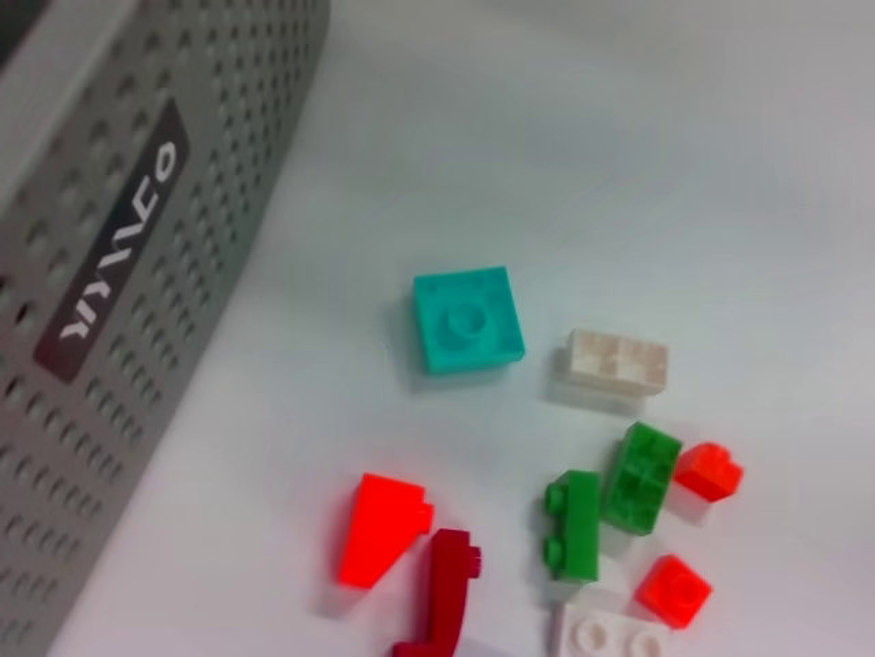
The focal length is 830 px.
The z-distance from the camera to the teal block is 27.1 centimetres.
For the teal block, the width is 3.3 centimetres.
